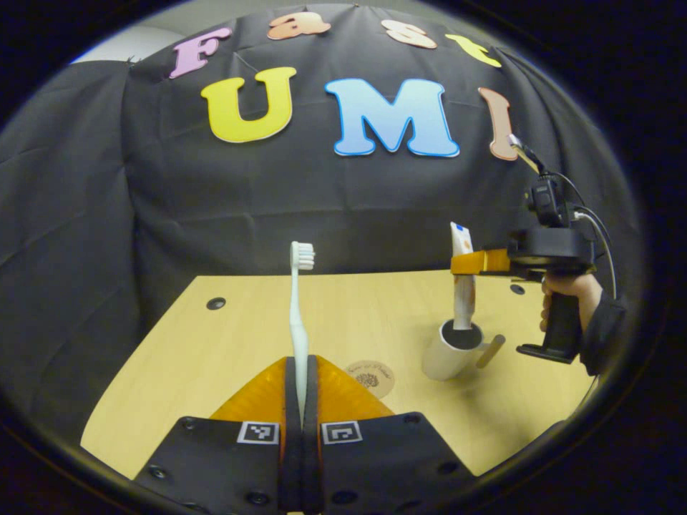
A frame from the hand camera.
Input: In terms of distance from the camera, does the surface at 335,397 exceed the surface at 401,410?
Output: No
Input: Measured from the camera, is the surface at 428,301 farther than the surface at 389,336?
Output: Yes
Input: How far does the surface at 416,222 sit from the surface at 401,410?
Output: Around 25.8 inches, point to point.
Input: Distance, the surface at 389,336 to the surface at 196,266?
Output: It's about 32.2 inches.
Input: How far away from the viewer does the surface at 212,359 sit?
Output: 15.0 inches or so.
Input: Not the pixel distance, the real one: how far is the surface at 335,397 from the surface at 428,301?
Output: About 21.9 inches.
